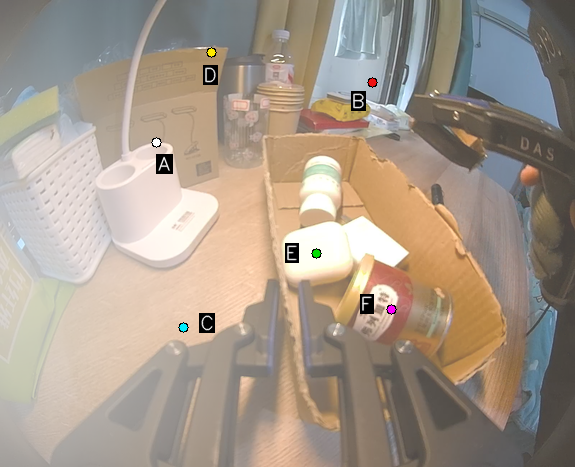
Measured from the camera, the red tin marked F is 0.096 m away.
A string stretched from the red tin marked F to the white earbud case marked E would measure 0.070 m.
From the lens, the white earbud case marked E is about 0.154 m away.
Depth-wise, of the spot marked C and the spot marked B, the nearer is the spot marked C.
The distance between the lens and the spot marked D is 0.156 m.
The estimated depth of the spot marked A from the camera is 0.201 m.
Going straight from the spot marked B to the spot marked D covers 1.834 m.
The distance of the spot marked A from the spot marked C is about 0.193 m.
